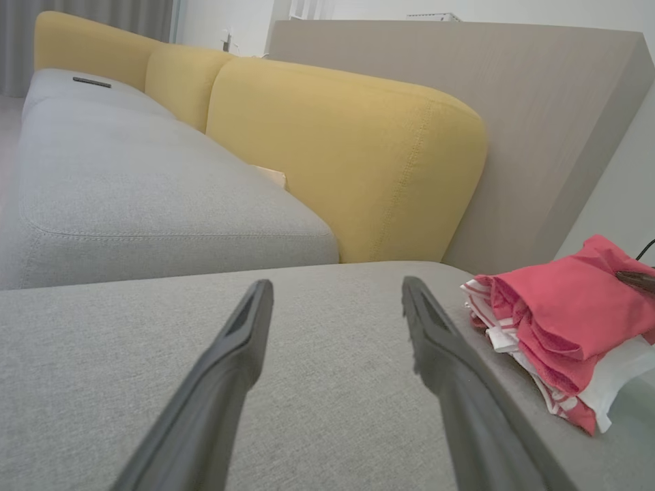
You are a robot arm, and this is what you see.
1. Would the red garment at pixel (x=574, y=301) be more than 26 inches from the camera in this shot? True or false?
False.
2. Does the wooden side panel at pixel (x=512, y=102) or the spot at (x=256, y=203) sit farther from the camera?
The wooden side panel at pixel (x=512, y=102).
3. The spot at (x=379, y=447) nearer to the lens than the spot at (x=331, y=258)? True or false?
True.
